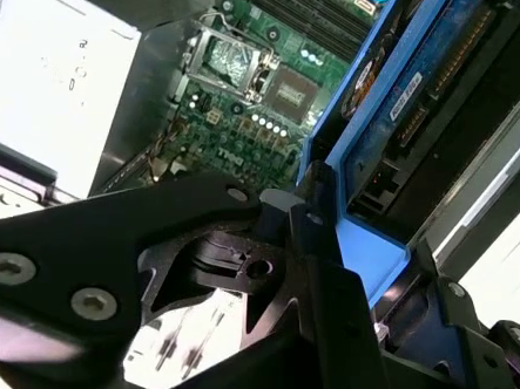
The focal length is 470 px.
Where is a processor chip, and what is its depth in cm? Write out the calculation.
Position in the image: (291, 93)
Endpoints: (271, 85), (312, 105)
Size in the image = sqrt((312 - 271)^2 + (105 - 85)^2) = 46 px
Actual size: about 4.1 cm
Distance from the camera = focal length * actual size / size in the image = 470 * 4.1 / 46 = 41.9 cm
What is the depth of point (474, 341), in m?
0.10
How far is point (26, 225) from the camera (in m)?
0.07
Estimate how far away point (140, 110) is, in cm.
35.1
